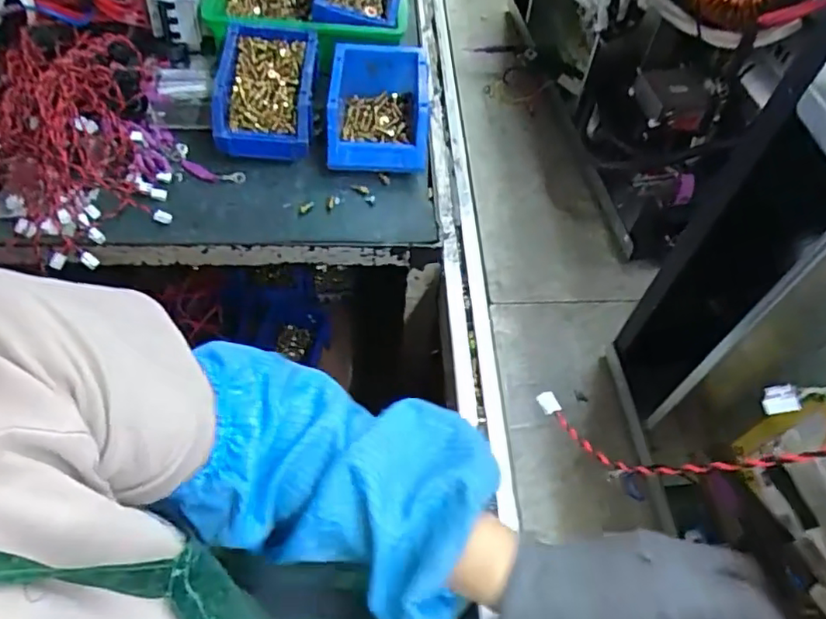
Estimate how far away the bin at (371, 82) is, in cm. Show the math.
Edge pixels: (377, 45), (377, 172)
True span ≈ 15.0 cm
Span in pixels = 172 - 45 = 127 px
Focal length ≈ 580 px
Depth = focal length × true span / span in pixels = 580 × 15.0 / 127 = 68.5 cm
